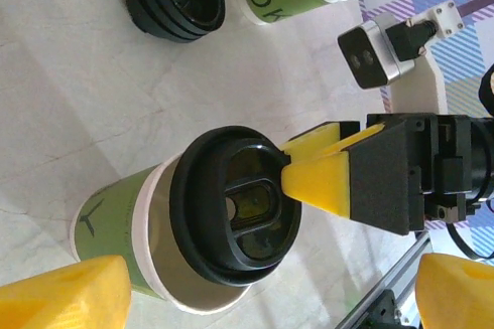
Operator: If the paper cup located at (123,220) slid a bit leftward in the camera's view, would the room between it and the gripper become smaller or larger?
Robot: larger
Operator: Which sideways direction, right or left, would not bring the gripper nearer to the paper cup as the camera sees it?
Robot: right
